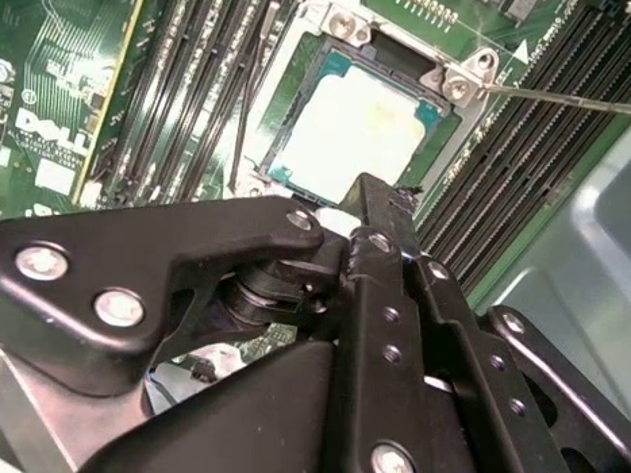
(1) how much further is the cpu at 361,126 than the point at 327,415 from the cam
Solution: 11.8 cm.
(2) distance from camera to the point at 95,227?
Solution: 8.0 cm.
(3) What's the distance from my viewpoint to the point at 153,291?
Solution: 7.5 cm.
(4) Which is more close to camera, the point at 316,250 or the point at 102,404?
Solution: The point at 102,404.
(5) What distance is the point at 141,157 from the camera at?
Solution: 20.3 cm.
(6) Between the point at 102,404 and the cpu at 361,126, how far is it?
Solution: 14.3 cm.
